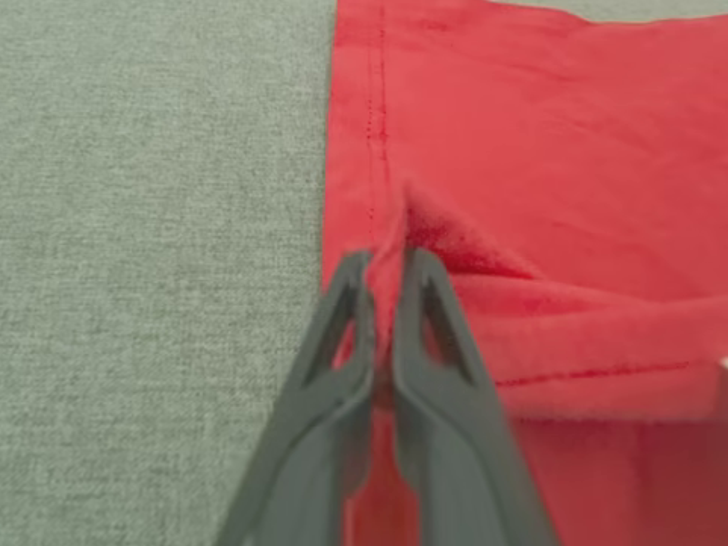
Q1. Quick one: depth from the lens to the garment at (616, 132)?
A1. 239 mm

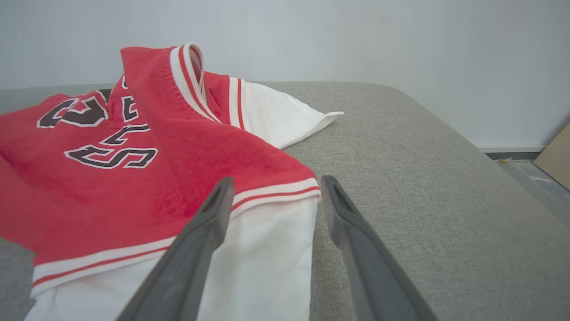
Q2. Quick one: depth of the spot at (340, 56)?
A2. 531 mm

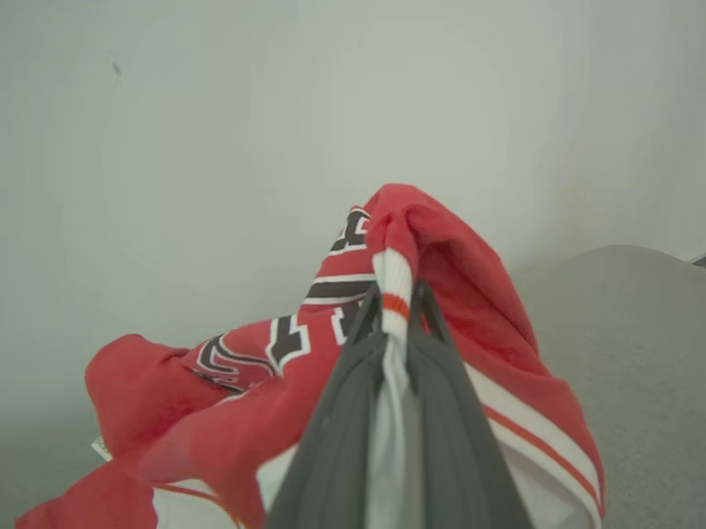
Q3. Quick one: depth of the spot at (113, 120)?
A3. 344 mm

